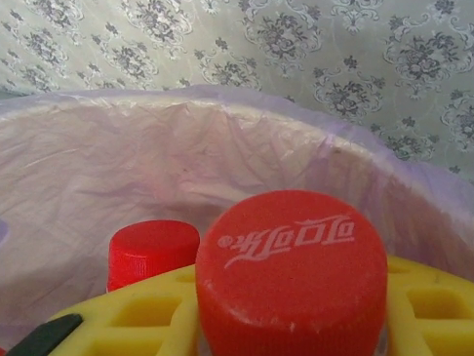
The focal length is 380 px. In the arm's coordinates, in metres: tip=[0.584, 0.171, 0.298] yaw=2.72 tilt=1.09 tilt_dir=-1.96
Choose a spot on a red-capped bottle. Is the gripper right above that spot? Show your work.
Red-capped bottle: pixel (291, 269)
Going straight down, the gripper lands at: (291, 272)
Gap right in the picture ≈ 0.003 m
Gap up in the picture ≈ -0.011 m
Picture right, in the arm's axes = (cos(yaw), sin(yaw)) = (cos(2.72), sin(2.72)) = (-0.912, 0.409)
Picture up, in the arm's axes = (-sin(yaw), cos(yaw)) = (-0.409, -0.912)
Move = gap right × picture right + gap up × picture up = 0.003 × (-0.912, 0.409) + (-0.011) × (-0.409, -0.912) = (0.002, 0.011) m
Goal = tip + move = (0.584, 0.171) + (0.002, 0.011) = (0.586, 0.182) m
Distance to move = √(0.002² + 0.011²) = 0.011 m
Lined up (within 0.02 m)? 0.011 < 0.02, so yes
